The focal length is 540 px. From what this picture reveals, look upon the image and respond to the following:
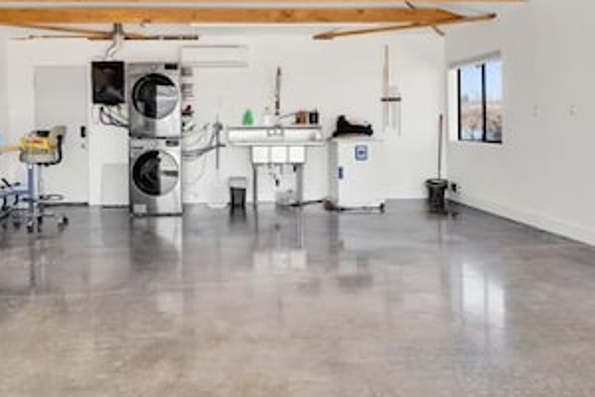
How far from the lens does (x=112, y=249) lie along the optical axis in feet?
17.6

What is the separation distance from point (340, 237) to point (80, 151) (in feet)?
14.2

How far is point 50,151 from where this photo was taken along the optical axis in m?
6.26

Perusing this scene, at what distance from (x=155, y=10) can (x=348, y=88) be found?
10.6 ft

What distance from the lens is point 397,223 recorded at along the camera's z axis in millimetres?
6746

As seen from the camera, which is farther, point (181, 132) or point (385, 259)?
point (181, 132)

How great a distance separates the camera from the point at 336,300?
3921 mm

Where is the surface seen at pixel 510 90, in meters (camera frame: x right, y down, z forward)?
(2.54, -1.34, 6.75)

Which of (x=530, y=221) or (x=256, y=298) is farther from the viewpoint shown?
(x=530, y=221)

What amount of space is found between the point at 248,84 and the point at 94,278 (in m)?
4.51

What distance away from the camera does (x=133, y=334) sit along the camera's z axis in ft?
10.6

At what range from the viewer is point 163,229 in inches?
252

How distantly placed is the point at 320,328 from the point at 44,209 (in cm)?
553

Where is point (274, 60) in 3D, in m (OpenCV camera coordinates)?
(-0.38, -2.12, 8.09)

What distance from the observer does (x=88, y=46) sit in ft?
25.2

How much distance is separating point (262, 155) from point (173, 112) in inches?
54.2

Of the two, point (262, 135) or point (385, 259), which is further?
point (262, 135)

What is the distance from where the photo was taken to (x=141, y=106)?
7169 millimetres

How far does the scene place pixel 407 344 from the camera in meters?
3.22

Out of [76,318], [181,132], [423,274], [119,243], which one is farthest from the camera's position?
[181,132]

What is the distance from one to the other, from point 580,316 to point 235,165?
5354 millimetres

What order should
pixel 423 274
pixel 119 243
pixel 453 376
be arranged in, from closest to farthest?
pixel 453 376, pixel 423 274, pixel 119 243

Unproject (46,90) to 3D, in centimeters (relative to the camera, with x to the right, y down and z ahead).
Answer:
(-378, -163, 770)
